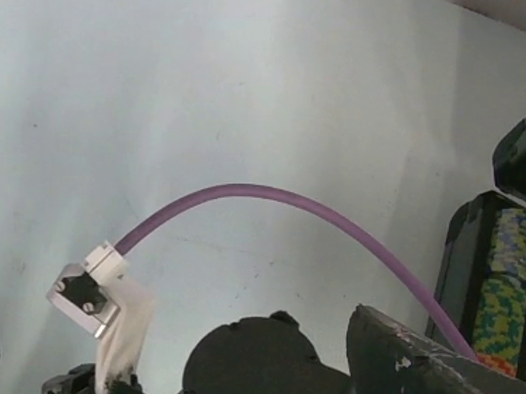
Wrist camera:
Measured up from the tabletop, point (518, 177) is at 72 millimeters.
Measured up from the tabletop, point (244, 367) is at 221 millimeters.
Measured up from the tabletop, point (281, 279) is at 0 millimeters.
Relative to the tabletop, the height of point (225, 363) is 217 millimeters.
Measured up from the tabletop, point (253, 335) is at 220 millimeters.
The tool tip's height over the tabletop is 305 millimeters.
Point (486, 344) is 61 millimeters above the tabletop.
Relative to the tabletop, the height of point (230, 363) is 218 millimeters.
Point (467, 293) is 51 millimeters above the tabletop.
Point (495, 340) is 65 millimeters above the tabletop.
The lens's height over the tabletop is 446 millimeters.
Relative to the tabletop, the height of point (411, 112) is 0 millimeters.
